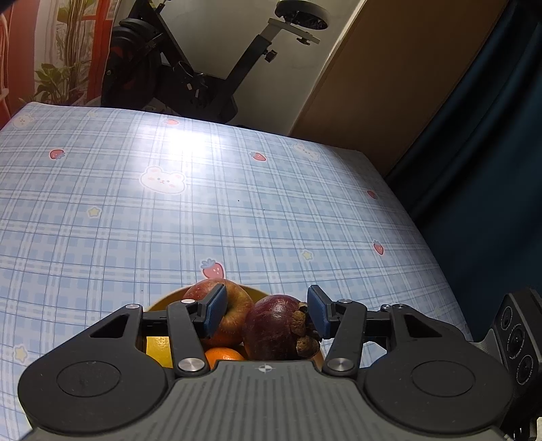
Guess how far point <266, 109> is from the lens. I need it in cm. 127.9 cm
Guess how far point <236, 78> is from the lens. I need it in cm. 87.3 cm
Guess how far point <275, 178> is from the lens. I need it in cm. 42.9 cm
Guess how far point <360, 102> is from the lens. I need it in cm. 57.6 cm
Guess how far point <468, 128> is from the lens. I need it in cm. 46.4 cm
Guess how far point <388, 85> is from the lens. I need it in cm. 52.2 cm
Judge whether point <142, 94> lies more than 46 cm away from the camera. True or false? True
